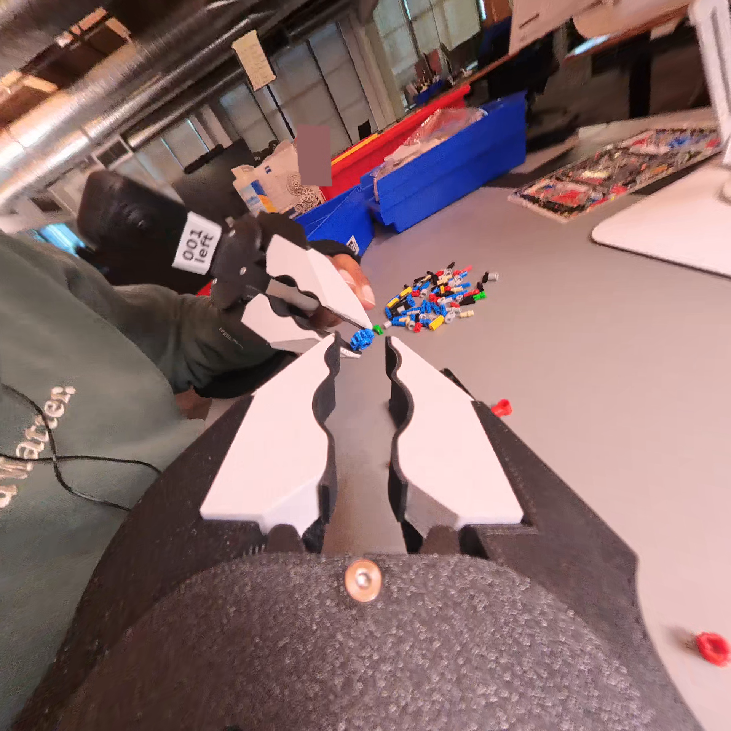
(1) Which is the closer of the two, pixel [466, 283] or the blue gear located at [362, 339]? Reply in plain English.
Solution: I'd say the blue gear located at [362, 339].
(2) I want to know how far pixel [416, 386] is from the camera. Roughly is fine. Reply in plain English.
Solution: Looks like 10 centimeters.
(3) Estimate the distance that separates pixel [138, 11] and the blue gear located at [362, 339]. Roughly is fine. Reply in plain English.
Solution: Somewhere around 600 centimeters.
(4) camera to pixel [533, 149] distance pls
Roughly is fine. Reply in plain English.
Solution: Depth: 59 centimeters.
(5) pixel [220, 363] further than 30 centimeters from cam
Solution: Yes.
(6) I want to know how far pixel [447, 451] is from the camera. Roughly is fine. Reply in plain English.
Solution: Close to 8 centimeters.
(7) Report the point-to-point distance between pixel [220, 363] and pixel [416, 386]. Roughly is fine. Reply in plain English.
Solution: Around 38 centimeters.
